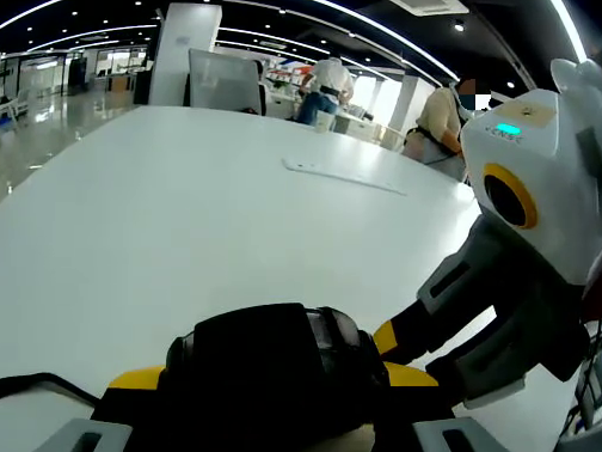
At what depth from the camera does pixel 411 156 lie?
139.8 cm

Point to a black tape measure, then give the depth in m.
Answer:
[263, 398], 0.056 m

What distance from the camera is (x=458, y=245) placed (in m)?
0.436

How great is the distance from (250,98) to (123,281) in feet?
3.910

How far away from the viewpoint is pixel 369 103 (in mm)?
5623

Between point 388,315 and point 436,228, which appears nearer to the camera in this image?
point 388,315

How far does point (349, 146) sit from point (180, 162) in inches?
26.44

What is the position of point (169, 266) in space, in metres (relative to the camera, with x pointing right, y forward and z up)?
(-0.110, 0.190, -0.032)

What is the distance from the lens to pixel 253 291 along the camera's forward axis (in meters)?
0.198

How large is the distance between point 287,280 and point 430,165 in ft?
4.699

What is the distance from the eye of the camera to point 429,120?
1.271 meters

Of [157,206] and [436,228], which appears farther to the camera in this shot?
[436,228]

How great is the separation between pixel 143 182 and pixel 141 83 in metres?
4.556

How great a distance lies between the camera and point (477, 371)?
0.255ft

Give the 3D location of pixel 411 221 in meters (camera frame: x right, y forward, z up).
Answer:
(0.210, 0.452, 0.012)

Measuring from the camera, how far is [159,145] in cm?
43.1

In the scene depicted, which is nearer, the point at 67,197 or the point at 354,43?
the point at 67,197

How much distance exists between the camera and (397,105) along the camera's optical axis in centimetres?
507.0
